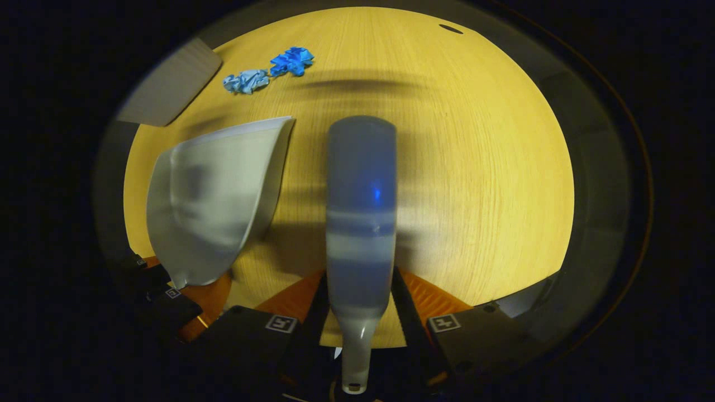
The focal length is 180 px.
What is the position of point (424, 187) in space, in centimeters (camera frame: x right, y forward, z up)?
(5.1, 12.3, 2.5)

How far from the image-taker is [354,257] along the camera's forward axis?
8.6 centimetres

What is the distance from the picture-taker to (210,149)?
13.0 cm

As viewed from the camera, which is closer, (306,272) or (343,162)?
(343,162)

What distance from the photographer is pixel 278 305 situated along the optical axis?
0.290ft

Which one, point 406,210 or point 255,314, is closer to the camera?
point 255,314

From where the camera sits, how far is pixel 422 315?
0.079m

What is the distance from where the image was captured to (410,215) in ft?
0.416

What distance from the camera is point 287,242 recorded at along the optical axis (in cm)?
13.8

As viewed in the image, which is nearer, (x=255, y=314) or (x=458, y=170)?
(x=255, y=314)

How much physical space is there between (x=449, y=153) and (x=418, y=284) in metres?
0.110

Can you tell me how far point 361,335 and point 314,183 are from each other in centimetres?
12.4

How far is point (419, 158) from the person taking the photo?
0.120 meters

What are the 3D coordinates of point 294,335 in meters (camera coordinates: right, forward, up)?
(-0.025, 0.061, -0.057)

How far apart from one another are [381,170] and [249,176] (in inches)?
4.42

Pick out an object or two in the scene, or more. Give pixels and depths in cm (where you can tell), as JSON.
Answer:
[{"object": "dustpan", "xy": [212, 195], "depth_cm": 13.7}, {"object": "grey broom", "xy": [361, 190], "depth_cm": 8.1}, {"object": "bin", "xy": [167, 89]}]

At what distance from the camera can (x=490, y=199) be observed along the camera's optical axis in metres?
0.119

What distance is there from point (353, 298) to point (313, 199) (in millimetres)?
82
